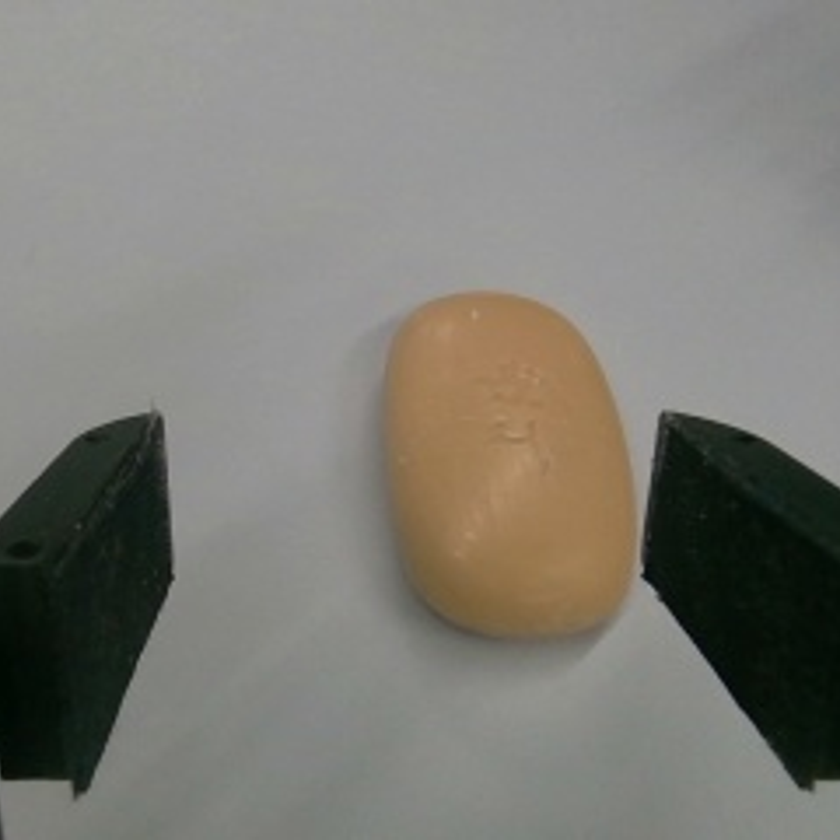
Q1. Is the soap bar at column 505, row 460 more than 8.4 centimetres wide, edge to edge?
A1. no

